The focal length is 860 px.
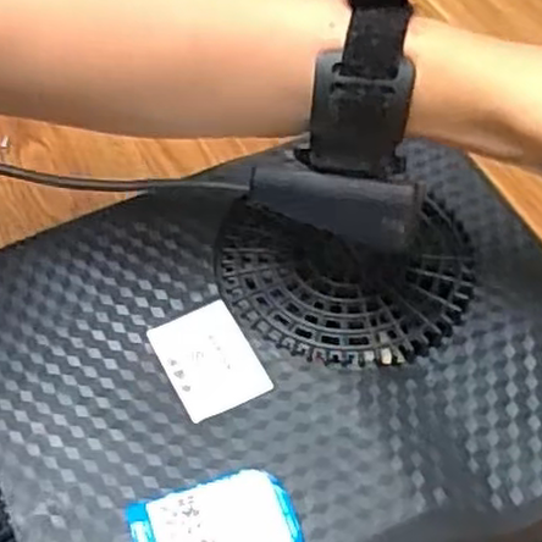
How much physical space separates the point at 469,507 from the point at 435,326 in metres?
0.09

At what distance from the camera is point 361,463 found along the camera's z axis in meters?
0.37

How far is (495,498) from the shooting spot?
0.37m

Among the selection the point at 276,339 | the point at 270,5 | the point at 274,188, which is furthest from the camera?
the point at 276,339

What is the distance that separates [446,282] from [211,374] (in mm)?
124

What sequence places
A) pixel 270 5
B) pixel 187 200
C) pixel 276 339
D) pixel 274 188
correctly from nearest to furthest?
pixel 270 5
pixel 274 188
pixel 276 339
pixel 187 200

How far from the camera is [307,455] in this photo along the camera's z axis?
0.37m

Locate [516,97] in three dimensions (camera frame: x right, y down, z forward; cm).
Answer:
(8.6, -6.1, 31.0)

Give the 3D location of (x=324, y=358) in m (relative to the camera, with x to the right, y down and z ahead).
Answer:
(0.024, 0.041, 0.403)

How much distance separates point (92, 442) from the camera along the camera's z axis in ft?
1.22

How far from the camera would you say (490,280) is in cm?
43.4

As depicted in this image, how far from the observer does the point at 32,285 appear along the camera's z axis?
42.7cm

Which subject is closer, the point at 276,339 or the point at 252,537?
the point at 252,537

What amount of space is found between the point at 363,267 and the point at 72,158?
0.23 metres

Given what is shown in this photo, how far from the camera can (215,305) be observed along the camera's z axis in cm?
41.9

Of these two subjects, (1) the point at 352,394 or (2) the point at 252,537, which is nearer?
(2) the point at 252,537

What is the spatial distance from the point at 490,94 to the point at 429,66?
0.02 metres

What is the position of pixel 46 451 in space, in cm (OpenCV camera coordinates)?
(-9.9, 8.0, 37.1)

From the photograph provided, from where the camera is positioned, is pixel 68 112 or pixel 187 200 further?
pixel 187 200

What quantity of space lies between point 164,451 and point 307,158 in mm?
140

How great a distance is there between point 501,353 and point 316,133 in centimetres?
15.2

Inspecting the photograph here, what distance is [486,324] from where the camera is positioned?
42.3 cm

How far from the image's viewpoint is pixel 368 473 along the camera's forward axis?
36.5 cm
